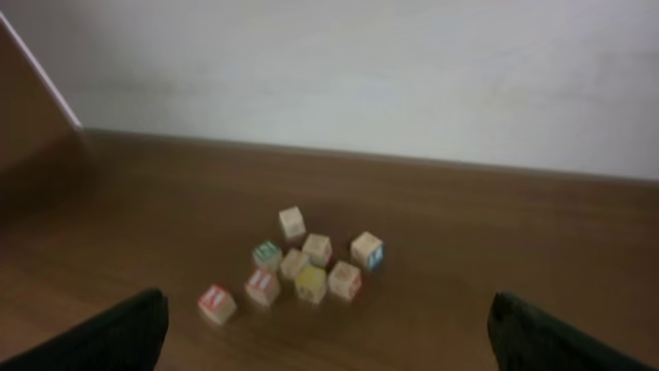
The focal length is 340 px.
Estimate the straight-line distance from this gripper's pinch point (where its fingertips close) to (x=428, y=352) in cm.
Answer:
32.2

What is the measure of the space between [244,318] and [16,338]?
0.306 m

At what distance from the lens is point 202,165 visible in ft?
2.371

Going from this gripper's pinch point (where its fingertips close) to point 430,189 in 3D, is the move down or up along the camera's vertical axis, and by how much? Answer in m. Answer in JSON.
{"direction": "up", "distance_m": 0.026}

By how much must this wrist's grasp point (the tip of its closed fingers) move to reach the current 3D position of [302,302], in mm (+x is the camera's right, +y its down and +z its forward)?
(-31, 117, 334)

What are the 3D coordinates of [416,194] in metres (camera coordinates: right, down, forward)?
(0.152, 0.017, 0.566)

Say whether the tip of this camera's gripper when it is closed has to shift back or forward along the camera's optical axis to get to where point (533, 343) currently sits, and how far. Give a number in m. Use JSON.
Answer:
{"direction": "back", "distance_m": 0.020}

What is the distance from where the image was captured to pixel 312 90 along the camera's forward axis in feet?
2.083

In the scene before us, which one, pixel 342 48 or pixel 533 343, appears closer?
pixel 533 343

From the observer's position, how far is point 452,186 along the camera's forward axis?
571 mm

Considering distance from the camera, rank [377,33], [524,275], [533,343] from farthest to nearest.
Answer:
[377,33] > [524,275] > [533,343]

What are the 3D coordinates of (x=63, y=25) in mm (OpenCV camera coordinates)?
(-600, -362, 754)

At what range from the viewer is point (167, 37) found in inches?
26.60

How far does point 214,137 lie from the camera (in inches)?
31.81

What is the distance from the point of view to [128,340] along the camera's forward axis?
0.077m

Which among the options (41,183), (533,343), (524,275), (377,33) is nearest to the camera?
(533,343)

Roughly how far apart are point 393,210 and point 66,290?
51.0 centimetres

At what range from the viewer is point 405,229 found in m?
0.507

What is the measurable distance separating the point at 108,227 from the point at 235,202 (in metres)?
0.230

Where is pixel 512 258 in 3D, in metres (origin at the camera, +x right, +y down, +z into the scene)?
(0.247, 0.098, 0.442)

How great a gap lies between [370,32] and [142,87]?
56.7 cm

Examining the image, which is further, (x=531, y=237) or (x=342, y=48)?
(x=342, y=48)

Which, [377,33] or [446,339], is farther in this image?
[377,33]

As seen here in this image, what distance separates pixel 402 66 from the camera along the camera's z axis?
0.548 meters

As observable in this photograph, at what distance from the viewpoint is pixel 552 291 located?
1.306 feet

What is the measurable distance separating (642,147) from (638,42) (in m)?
0.166
